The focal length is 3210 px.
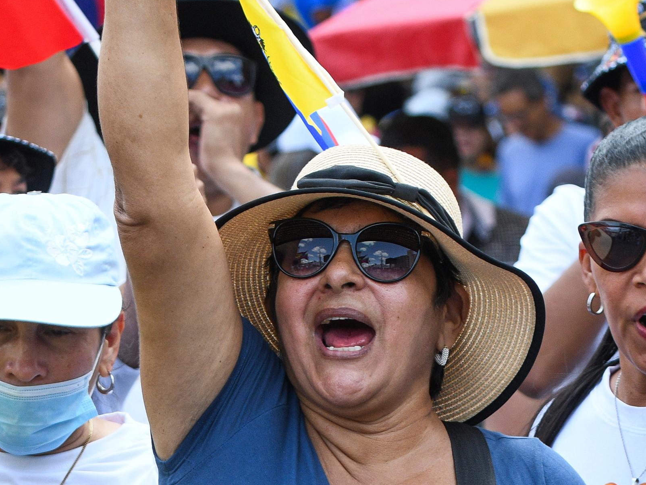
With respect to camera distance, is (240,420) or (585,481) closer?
(240,420)

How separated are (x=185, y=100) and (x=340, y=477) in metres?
0.67

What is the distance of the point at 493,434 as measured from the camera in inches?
207

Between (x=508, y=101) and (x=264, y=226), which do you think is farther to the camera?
(x=508, y=101)

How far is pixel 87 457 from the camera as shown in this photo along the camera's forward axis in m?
6.38

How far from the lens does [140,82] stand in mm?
4660

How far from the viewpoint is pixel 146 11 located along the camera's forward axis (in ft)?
15.4

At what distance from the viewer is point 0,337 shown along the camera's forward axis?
639 centimetres

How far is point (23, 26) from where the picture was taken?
8.53 meters

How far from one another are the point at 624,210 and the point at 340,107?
64cm

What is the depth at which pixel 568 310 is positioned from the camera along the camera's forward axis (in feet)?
23.4

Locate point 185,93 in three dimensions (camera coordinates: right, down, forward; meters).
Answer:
(-0.21, -0.22, 4.79)

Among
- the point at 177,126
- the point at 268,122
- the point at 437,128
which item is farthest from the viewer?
the point at 437,128

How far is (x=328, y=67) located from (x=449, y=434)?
11091 mm

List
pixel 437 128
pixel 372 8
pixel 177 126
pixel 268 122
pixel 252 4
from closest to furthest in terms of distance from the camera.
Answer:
pixel 177 126 → pixel 252 4 → pixel 268 122 → pixel 437 128 → pixel 372 8

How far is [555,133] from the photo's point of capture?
59.6ft

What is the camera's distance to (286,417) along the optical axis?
202 inches

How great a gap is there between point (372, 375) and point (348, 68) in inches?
444

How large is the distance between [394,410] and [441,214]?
329mm

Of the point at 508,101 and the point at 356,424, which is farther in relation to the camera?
the point at 508,101

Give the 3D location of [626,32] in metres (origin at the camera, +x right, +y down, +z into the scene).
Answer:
(0.78, -0.54, 8.28)

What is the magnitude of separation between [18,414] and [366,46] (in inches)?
390

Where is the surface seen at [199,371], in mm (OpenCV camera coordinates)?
(-191, 200, 4957)
